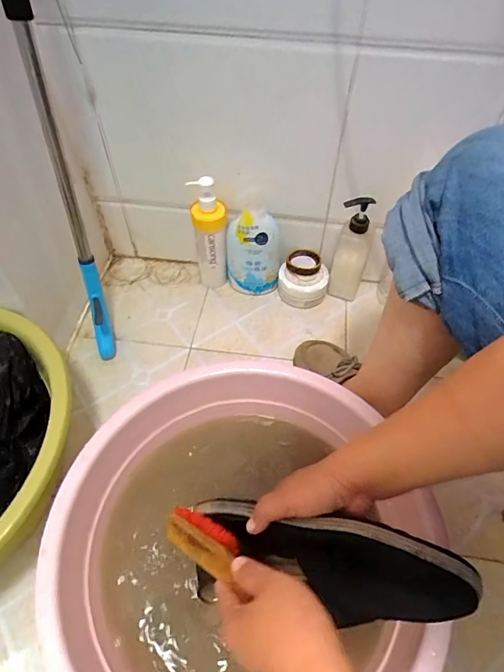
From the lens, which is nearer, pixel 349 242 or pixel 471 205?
pixel 471 205

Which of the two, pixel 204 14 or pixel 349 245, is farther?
pixel 349 245

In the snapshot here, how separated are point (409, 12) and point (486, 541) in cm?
74.1

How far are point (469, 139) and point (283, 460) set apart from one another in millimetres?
456

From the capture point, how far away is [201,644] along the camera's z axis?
45.5 cm

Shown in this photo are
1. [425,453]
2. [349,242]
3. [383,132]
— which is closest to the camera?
[425,453]

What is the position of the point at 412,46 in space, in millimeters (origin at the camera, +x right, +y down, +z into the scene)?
(219, -396, 561)

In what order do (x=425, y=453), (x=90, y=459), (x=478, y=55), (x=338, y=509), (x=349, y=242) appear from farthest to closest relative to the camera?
(x=349, y=242)
(x=478, y=55)
(x=90, y=459)
(x=338, y=509)
(x=425, y=453)

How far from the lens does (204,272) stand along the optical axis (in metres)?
0.914

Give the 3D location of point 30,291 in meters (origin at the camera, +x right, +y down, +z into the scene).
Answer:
(-0.430, -0.087, 0.801)

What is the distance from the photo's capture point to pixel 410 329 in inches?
18.14

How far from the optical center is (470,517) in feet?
2.043

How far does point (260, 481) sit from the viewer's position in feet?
1.957

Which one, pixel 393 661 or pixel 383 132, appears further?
pixel 383 132

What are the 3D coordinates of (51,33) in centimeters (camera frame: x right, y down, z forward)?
(-30.3, -45.8, 62.1)

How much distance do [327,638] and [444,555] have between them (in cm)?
14.9

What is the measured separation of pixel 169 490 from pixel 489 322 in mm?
437

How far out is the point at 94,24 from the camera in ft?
2.084

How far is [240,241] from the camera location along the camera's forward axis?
0.808 m

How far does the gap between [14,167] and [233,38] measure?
40.0 centimetres

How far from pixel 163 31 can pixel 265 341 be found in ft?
1.825

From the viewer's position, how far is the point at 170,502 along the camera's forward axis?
557 millimetres

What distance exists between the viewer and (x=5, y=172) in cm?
61.9
